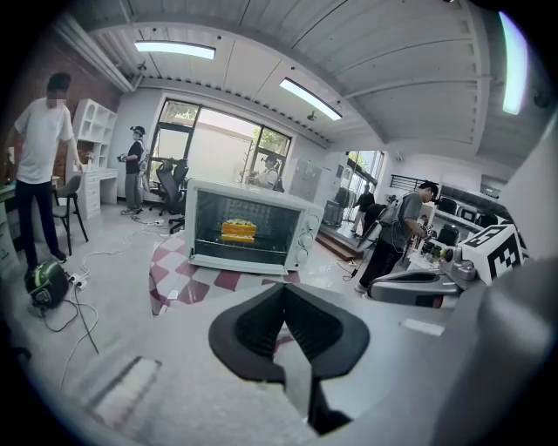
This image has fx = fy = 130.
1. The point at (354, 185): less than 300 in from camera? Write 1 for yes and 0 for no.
1
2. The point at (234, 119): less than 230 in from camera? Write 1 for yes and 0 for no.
1
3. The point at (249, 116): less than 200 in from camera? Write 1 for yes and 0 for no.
1
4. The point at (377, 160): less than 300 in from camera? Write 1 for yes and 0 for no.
1
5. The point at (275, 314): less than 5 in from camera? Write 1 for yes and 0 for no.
1
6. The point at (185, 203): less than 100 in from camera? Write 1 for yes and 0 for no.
1
